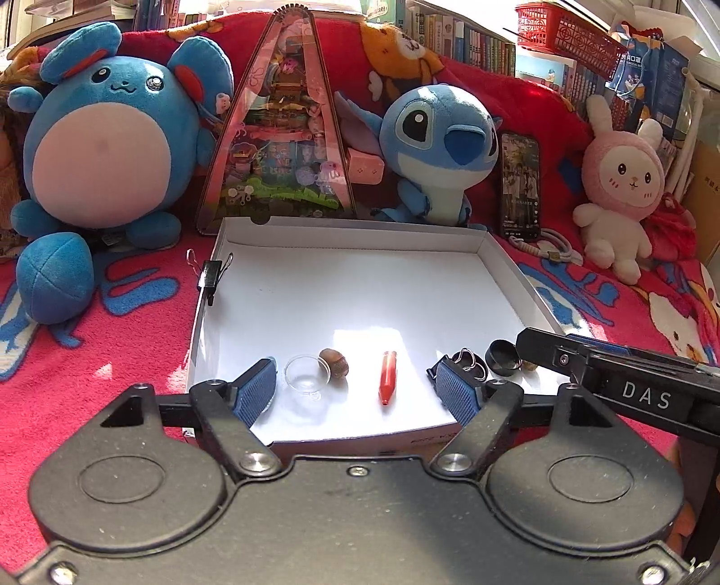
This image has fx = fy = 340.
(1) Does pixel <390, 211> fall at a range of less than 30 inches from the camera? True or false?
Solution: True.
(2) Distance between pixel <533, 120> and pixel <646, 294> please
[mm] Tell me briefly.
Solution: A string stretched from pixel <533, 120> to pixel <646, 294> would measure 344 millimeters.
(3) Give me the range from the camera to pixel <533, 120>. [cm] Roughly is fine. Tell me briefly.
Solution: The depth of pixel <533, 120> is 42 centimeters.
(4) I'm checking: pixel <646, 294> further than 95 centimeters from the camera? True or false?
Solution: False.
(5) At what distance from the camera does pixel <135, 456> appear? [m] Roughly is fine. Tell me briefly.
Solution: In camera coordinates, pixel <135, 456> has a depth of 0.05 meters.
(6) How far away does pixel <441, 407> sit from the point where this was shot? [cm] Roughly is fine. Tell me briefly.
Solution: Relative to the camera, pixel <441, 407> sits at a depth of 23 centimeters.
